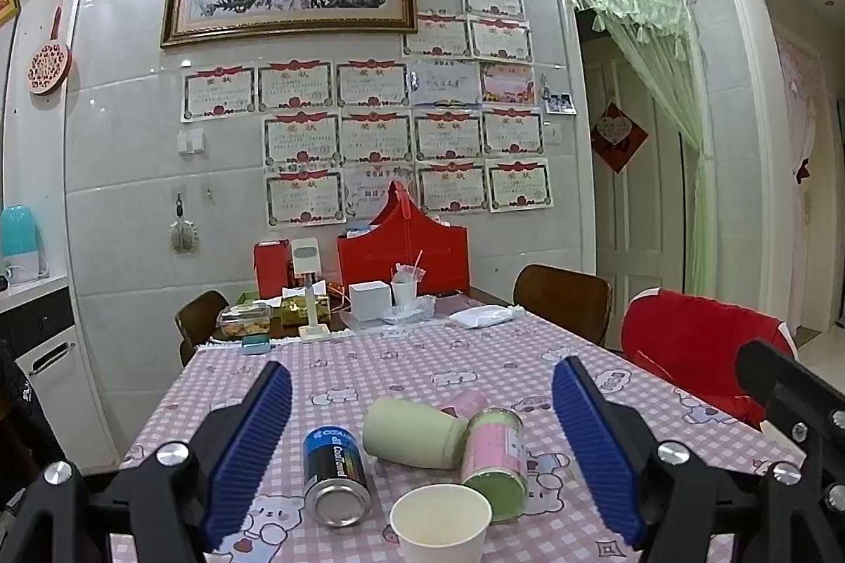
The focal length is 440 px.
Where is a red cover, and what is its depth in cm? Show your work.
Location: (402, 231)
Edges: (354, 237), (466, 237)
Span in pixels = 466 - 354 = 112 px
Physical span ≈ 36.1 cm
Depth = focal length × physical span / span in pixels = 440 × 36.1 / 112 = 141.8 cm
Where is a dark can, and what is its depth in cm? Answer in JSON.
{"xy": [336, 495], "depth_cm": 35.4}
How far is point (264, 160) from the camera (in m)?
1.424
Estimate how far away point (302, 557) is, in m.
0.319
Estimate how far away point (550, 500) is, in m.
0.384
